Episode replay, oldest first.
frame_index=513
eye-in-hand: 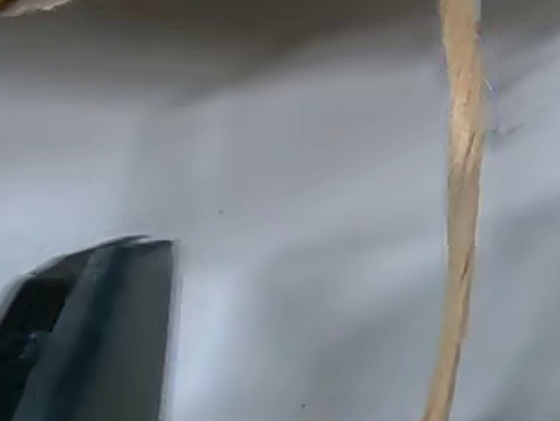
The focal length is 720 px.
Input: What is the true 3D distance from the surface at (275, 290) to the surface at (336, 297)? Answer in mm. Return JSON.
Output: {"answer_mm": 12}
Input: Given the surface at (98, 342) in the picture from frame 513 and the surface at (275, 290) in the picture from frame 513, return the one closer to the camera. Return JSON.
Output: {"answer": "surface at (98, 342) in the picture from frame 513"}
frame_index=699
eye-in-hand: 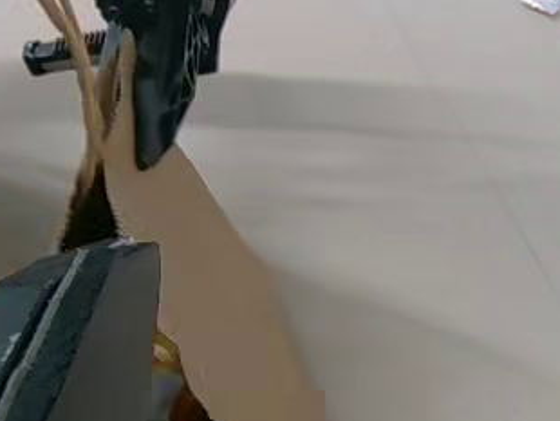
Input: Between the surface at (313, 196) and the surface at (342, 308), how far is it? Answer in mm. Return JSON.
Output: {"answer_mm": 85}
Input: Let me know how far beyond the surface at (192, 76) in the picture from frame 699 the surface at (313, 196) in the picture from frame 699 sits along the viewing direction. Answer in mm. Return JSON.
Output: {"answer_mm": 126}
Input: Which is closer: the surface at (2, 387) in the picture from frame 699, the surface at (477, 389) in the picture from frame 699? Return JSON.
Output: {"answer": "surface at (2, 387) in the picture from frame 699"}
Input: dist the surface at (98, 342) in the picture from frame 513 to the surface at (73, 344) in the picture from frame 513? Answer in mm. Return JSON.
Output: {"answer_mm": 3}
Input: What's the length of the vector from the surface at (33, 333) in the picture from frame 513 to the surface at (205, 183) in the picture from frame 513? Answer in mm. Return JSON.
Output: {"answer_mm": 81}
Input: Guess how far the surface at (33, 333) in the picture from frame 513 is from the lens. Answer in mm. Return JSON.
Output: {"answer_mm": 68}
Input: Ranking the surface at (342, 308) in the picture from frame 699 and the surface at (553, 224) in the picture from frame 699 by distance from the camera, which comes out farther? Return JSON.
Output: {"answer": "surface at (553, 224) in the picture from frame 699"}
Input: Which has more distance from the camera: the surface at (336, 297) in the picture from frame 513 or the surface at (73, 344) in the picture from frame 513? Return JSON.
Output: {"answer": "surface at (336, 297) in the picture from frame 513"}
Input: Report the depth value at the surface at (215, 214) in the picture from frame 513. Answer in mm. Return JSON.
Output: {"answer_mm": 144}
